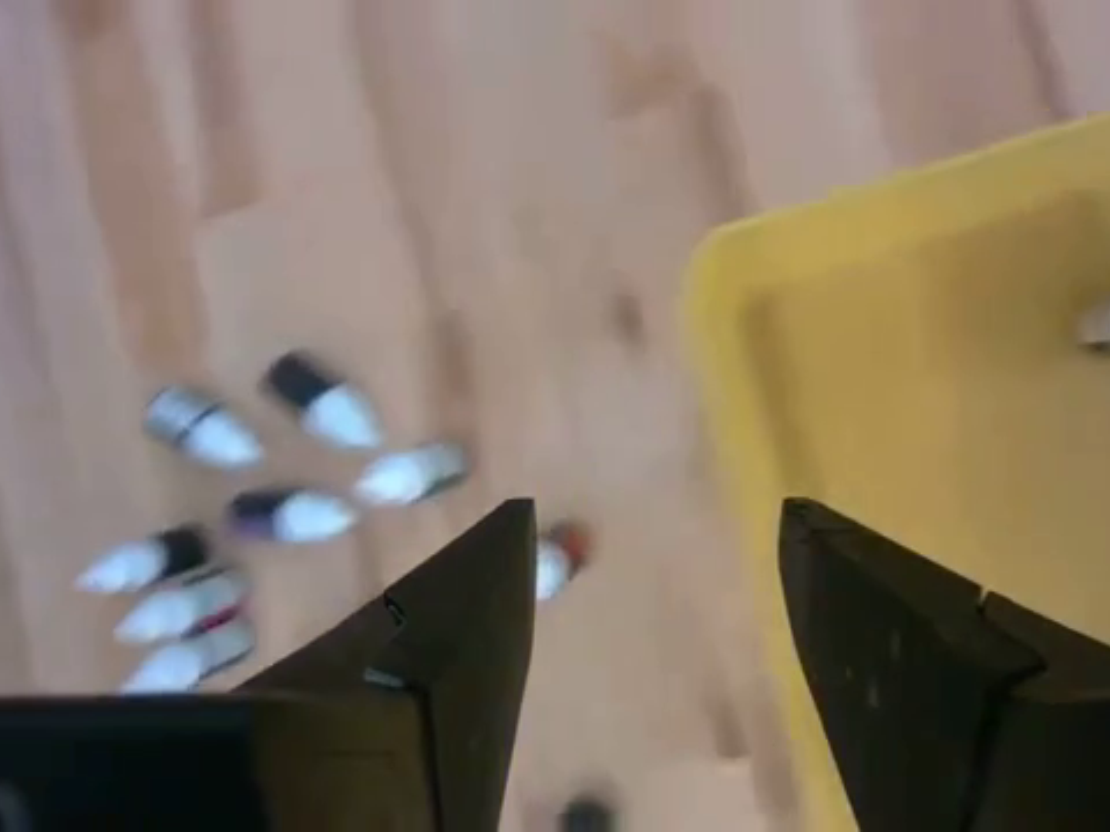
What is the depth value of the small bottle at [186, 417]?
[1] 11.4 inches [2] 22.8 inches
1
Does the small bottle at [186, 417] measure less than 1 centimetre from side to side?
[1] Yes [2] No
2
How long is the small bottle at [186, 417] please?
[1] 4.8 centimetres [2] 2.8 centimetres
1
